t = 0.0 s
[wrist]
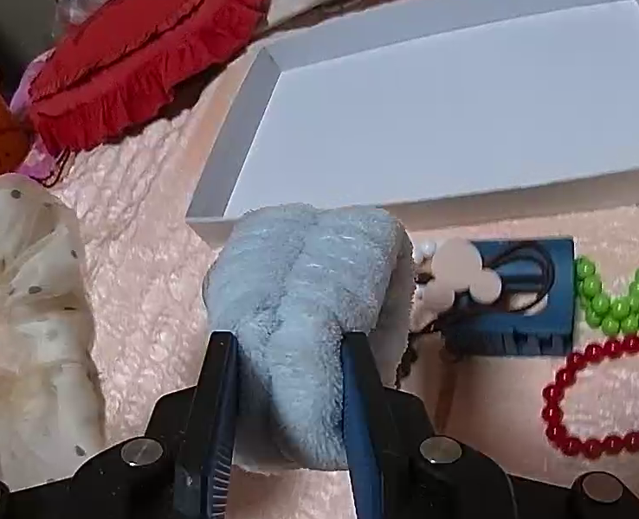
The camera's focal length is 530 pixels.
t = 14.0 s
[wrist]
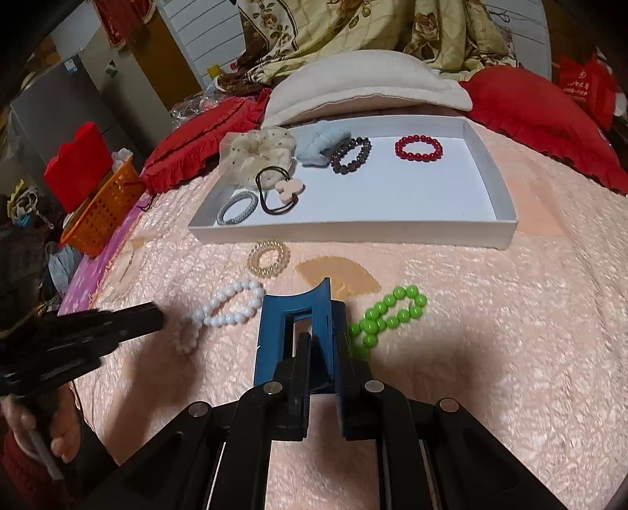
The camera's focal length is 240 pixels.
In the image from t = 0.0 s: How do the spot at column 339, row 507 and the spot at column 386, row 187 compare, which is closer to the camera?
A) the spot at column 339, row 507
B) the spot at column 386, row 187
A)
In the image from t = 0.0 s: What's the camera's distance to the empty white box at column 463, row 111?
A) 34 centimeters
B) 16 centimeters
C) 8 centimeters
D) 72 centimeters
A)
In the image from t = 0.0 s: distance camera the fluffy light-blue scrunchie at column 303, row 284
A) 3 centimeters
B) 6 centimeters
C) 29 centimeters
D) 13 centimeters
D)
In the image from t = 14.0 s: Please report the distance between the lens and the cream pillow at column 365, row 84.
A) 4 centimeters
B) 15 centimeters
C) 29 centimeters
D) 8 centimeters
C)
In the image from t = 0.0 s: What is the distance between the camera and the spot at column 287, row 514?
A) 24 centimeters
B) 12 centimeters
A)
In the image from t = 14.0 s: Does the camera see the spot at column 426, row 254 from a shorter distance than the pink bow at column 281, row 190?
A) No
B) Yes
B)
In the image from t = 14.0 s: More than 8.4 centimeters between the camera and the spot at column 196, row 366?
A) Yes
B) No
A)
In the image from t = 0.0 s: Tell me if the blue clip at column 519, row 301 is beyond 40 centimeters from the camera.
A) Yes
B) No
B)
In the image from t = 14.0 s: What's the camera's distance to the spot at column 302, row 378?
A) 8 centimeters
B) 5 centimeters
A)
